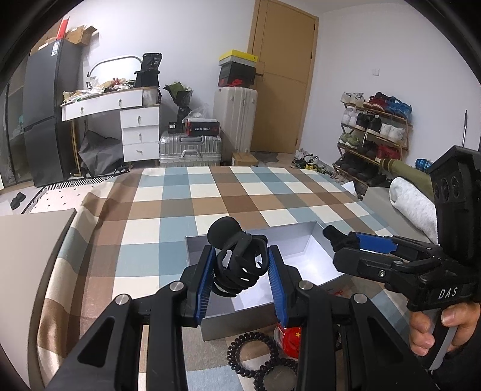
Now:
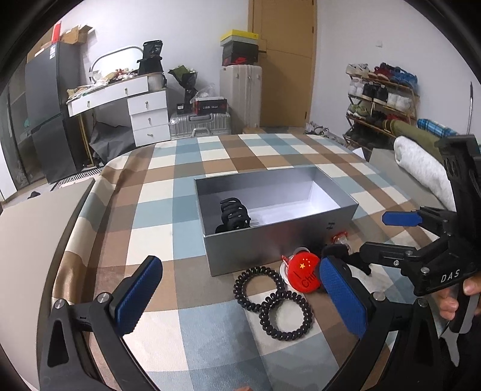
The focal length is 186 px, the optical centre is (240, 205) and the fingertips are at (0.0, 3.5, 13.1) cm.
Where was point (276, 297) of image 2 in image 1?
[271, 365]
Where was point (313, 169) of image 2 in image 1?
[311, 224]
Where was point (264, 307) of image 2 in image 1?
[258, 375]
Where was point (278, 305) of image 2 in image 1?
[272, 371]
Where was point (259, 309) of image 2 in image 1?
[253, 376]
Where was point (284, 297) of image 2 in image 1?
[279, 364]
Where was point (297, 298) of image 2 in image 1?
[291, 364]
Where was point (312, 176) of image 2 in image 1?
[310, 230]
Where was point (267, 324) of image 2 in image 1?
[261, 389]
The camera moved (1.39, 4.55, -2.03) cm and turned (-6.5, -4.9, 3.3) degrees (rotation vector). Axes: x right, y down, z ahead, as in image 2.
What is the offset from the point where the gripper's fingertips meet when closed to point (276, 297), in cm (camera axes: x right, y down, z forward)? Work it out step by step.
Same point in image 1: (271, 365)
Lens distortion: too large to triangulate
Estimated depth ≈ 15.5 cm
Right of the camera ≈ 3.4 cm
Down from the camera ≈ 8.5 cm
Offset = (right, down, depth) − fingertips = (3.4, 8.5, 15.5) − (0.0, 3.5, 13.1) = (3.4, 5.0, 2.4) cm
Between the fingers? no
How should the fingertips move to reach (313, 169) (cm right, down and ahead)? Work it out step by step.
Same point in image 1: (311, 224)
Lens distortion: too large to triangulate
Estimated depth ≈ 26.1 cm
Right of the camera ≈ 11.0 cm
Down from the camera ≈ -5.4 cm
Offset = (right, down, depth) − fingertips = (11.0, -5.4, 26.1) − (0.0, 3.5, 13.1) = (11.0, -8.9, 13.0) cm
Between the fingers? no
